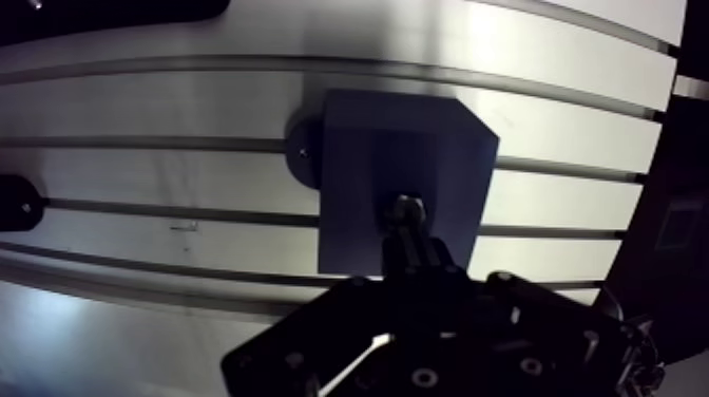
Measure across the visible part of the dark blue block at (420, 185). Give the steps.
Actual size: about 7.3 cm
Opposite edges: (322, 181), (488, 189)
Size in the image = sqrt((488 - 322)^2 + (189 - 181)^2) = 166 px
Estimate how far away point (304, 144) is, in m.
0.225
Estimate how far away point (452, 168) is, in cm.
16.8
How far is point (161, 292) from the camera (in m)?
0.293
